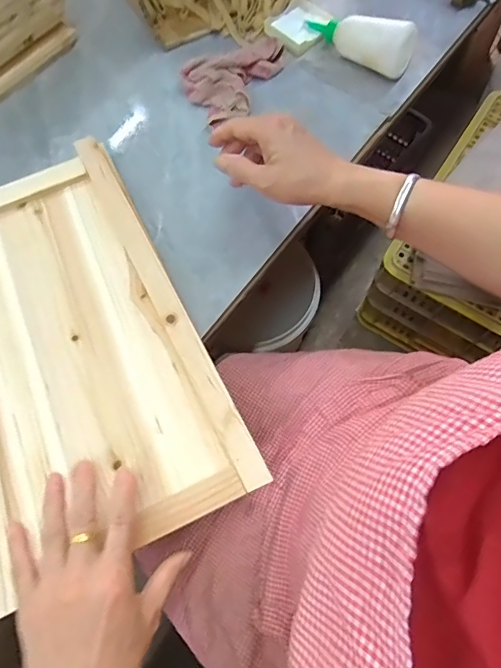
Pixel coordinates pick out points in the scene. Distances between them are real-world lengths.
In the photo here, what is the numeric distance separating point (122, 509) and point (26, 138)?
49.8 centimetres

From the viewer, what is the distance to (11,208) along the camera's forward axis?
543mm

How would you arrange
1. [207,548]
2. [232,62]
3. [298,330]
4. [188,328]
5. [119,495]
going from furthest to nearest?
[298,330] → [232,62] → [207,548] → [188,328] → [119,495]

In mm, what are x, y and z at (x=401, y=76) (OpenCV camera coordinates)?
(201, -345, 608)

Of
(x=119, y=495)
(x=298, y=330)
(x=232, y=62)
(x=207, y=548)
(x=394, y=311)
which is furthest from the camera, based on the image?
(x=394, y=311)

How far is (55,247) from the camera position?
526 millimetres

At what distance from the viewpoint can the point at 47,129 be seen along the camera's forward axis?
0.62 m

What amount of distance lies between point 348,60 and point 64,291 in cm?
48.1

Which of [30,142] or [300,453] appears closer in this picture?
[300,453]

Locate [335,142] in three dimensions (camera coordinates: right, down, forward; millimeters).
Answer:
(112, -253, 604)

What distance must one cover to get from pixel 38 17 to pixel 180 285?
0.43 meters

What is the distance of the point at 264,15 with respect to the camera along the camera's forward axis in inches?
25.43

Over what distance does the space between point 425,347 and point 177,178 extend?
771 mm

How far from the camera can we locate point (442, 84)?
1.35 metres

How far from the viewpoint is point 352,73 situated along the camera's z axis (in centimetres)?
61.9

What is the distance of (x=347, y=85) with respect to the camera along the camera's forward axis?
61.5 centimetres

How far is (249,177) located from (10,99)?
437 millimetres

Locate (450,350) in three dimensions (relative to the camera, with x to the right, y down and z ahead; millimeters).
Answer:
(452, 37, 1048)

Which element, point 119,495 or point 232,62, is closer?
point 119,495

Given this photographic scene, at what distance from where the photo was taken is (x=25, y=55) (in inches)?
24.89

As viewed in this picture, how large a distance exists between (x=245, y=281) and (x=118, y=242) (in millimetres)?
148

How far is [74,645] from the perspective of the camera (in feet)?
1.09

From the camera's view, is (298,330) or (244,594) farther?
(298,330)
